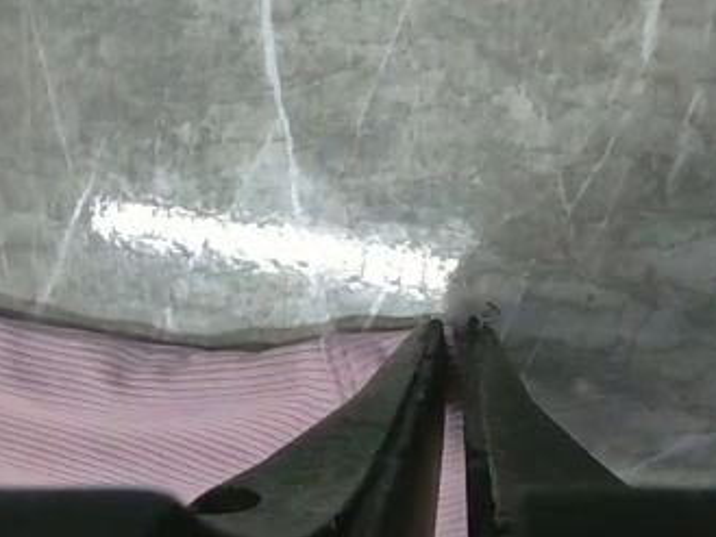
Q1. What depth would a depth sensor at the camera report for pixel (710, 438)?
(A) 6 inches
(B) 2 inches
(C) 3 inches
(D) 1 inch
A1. A

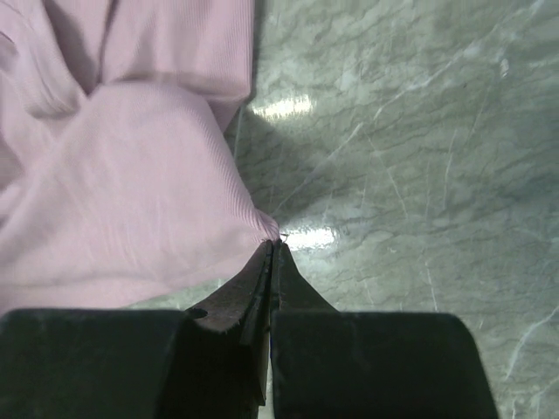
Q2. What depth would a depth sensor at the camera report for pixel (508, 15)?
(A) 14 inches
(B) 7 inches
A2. B

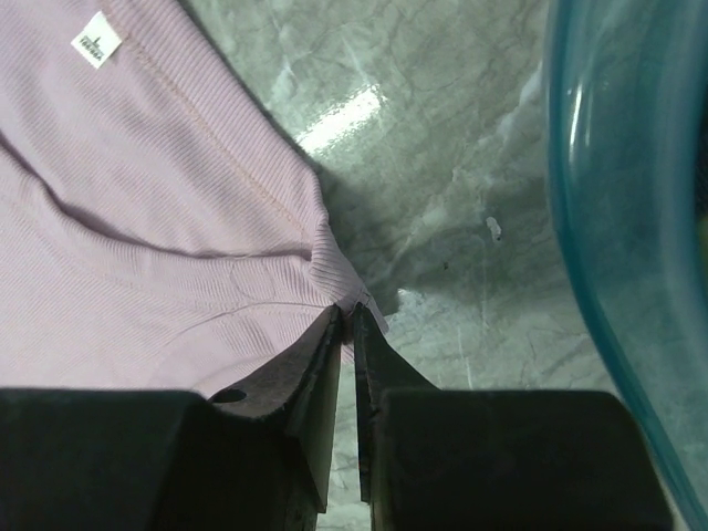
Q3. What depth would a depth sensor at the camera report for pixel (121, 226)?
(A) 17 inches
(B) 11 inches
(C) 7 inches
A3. C

